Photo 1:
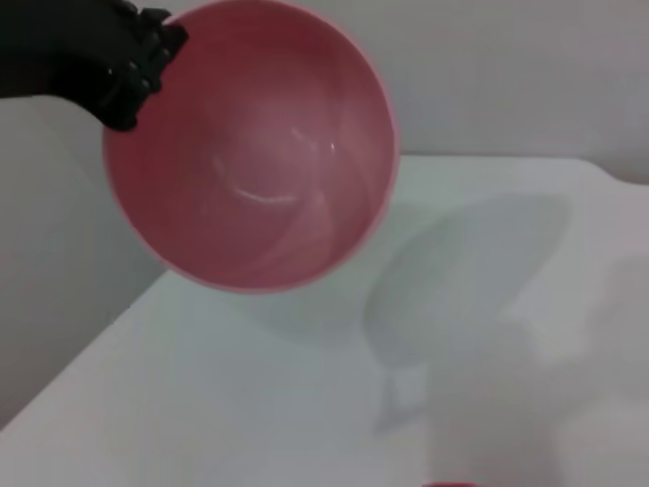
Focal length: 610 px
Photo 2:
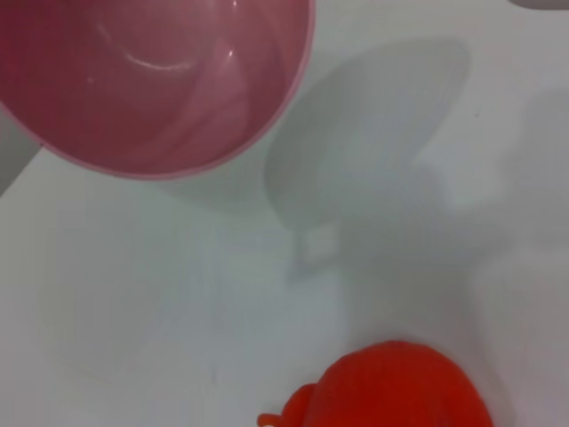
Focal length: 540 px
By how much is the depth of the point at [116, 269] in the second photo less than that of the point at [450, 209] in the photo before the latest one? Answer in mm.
87
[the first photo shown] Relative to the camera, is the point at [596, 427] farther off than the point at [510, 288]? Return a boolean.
False
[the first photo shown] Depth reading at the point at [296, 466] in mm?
366
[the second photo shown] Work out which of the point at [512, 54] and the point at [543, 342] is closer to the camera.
point at [543, 342]
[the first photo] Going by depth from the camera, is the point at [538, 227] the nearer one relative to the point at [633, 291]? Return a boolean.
False
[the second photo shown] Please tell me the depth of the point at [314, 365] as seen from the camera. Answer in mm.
278
